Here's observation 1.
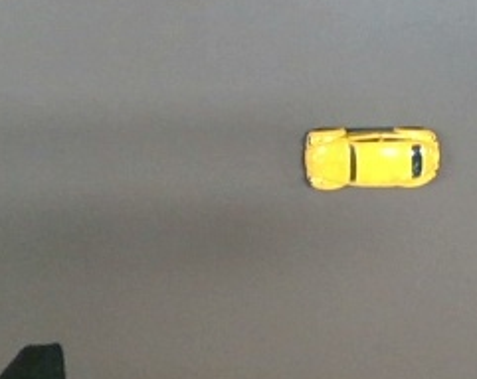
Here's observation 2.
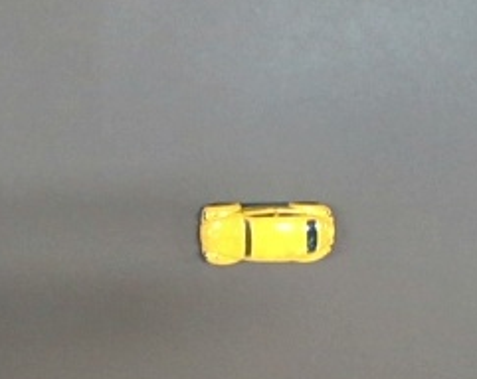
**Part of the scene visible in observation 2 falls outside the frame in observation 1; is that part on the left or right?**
right

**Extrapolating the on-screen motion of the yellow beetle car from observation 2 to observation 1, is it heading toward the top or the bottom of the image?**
the top

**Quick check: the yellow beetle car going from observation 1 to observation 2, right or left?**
left

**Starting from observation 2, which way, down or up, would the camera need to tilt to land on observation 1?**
down

